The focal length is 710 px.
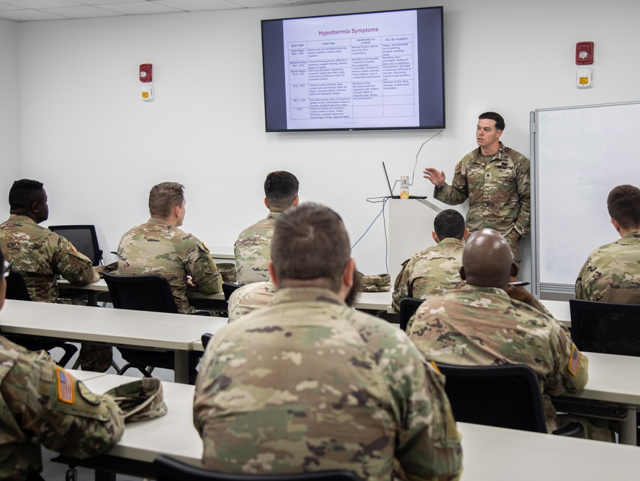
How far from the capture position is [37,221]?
13.8ft

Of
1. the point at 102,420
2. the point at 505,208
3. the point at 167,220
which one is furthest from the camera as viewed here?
the point at 505,208

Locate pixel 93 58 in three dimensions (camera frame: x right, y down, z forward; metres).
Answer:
(-2.46, -1.97, 7.64)

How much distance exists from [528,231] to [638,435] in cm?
314

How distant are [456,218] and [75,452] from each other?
2426 mm

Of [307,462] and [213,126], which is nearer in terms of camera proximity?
[307,462]

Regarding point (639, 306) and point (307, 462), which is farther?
point (639, 306)

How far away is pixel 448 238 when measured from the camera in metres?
3.64

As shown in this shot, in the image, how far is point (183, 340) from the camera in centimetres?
288

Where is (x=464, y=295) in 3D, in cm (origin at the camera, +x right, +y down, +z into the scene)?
(45, 17, 222)

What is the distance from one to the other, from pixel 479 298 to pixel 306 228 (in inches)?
37.7

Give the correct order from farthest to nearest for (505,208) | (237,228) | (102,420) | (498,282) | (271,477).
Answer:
(237,228) → (505,208) → (498,282) → (102,420) → (271,477)

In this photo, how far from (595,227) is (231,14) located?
4012 millimetres

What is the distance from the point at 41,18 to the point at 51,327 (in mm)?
5604

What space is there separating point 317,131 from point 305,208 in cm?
533

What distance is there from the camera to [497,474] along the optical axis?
1627 mm

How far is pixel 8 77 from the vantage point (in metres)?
7.85

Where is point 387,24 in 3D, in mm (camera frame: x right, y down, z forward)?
(594, -1890, 6207)

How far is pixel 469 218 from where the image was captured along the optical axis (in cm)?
603

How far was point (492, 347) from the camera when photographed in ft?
6.93

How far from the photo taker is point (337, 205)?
262 inches

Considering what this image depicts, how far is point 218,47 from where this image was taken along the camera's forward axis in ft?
23.1

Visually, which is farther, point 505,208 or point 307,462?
point 505,208
